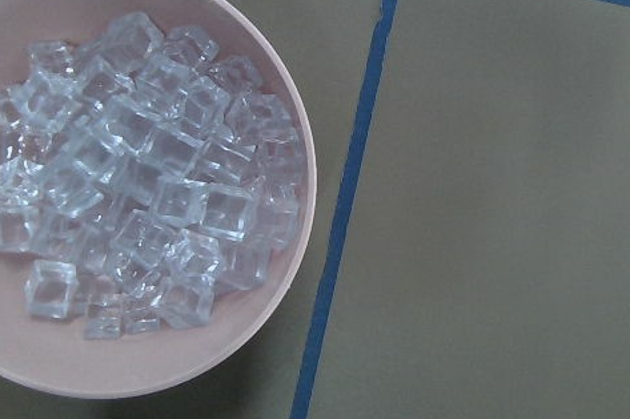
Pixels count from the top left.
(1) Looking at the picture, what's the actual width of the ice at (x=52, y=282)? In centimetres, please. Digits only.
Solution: 2.5
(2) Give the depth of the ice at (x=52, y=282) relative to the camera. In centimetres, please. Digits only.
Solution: 33.1
